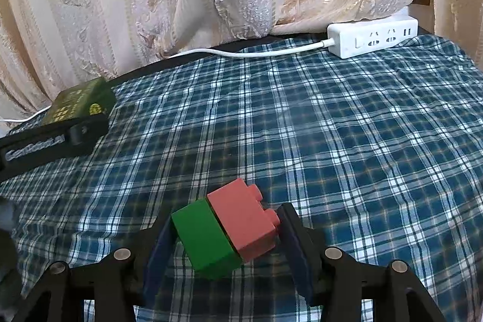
**Can you tell me if the white power strip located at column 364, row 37 is right or left of the pink brick located at column 250, row 225 in this shot?**
right

**Moving the cloth located at column 399, row 151 horizontally to reach the green brick located at column 209, row 251: right or left?**
left

**Tell me whether the pink brick located at column 250, row 225 needs to go down or up in the image to reach the white power strip.**
up

**When the cloth located at column 399, row 151 is moved to the pink brick located at column 250, row 225, is the motion up or down in the image?**
down

**Is the green brick located at column 209, row 251 supposed to come closer to the camera or go farther from the camera to get to the cloth located at column 399, row 151?**
farther

**Would you say the pink brick located at column 250, row 225 is farther from the viewer than the white power strip, or closer to the viewer?**
closer

**Would the gripper, opening to 1.2 in, be too small for the pink brick located at column 250, row 225? Return a boolean.**
false

